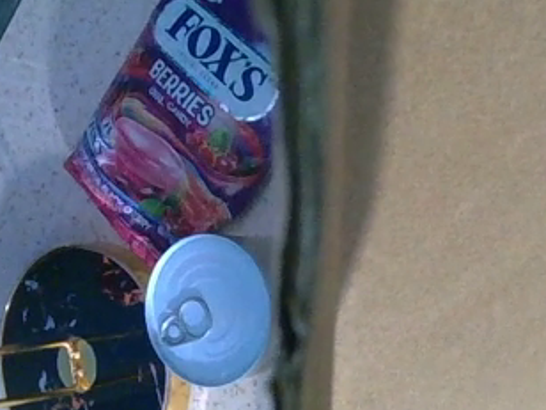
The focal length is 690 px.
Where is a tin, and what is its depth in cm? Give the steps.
Location: (208, 309)
Opposite edges: (207, 235), (207, 387)
Size in pixels = 387 - 235 = 152 px
True size: about 7.4 cm
Distance from the camera = focal length * true size / size in pixels = 690 * 7.4 / 152 = 33.6 cm
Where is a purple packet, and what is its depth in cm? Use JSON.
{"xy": [185, 107], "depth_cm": 37.4}
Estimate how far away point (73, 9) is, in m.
0.467
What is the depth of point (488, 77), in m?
0.102
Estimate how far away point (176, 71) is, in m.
0.379
